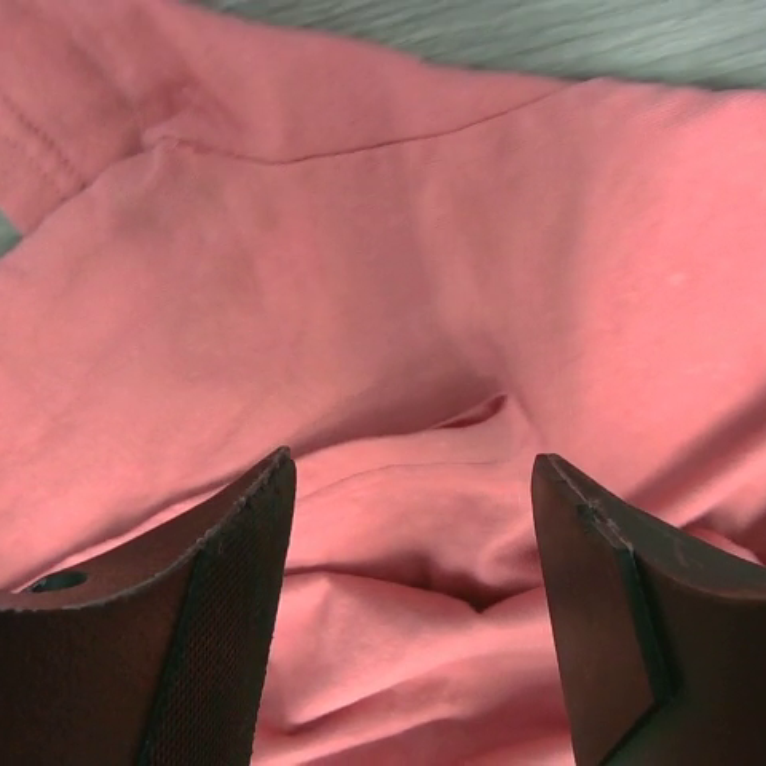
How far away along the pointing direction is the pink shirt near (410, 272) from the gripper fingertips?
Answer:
approx. 0.045 m
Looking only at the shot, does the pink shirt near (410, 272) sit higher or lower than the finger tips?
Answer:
higher
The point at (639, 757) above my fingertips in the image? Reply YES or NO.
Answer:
NO
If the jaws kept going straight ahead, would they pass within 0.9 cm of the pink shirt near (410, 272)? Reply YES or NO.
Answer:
NO
